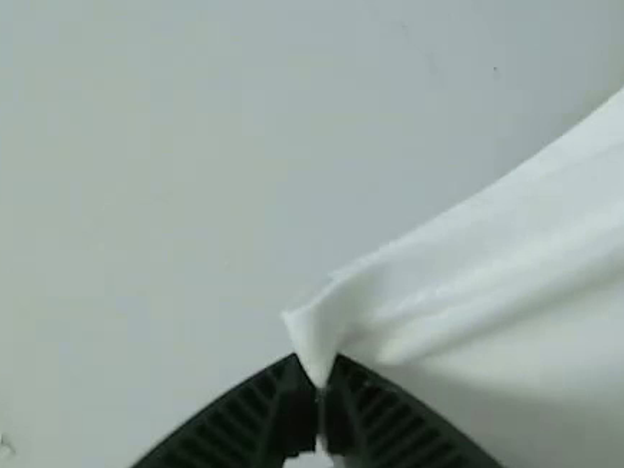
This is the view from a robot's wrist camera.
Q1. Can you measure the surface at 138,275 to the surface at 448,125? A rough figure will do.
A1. Around 19cm.

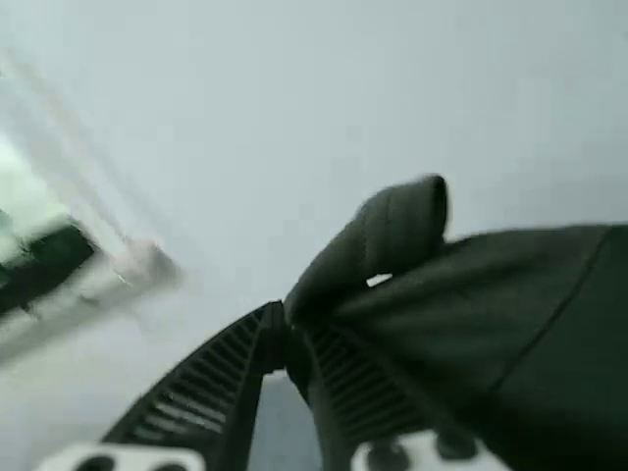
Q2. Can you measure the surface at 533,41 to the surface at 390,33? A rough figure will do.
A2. Around 13cm.

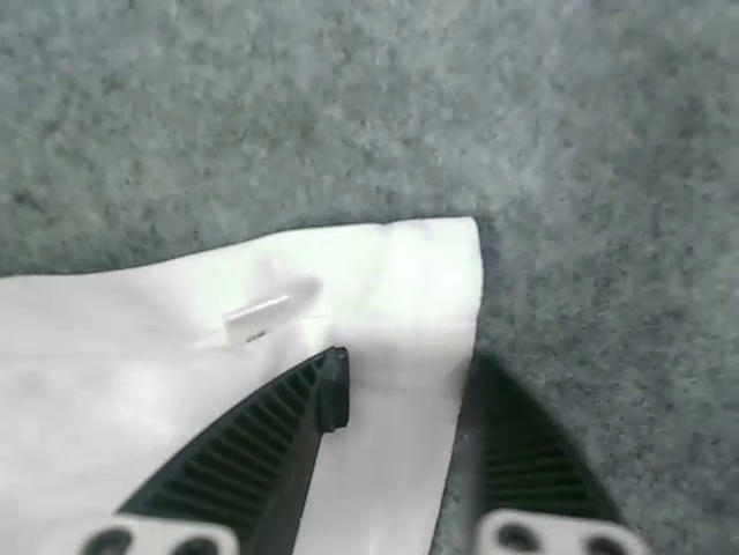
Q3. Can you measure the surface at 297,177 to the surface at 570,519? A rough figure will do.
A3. Around 9cm.

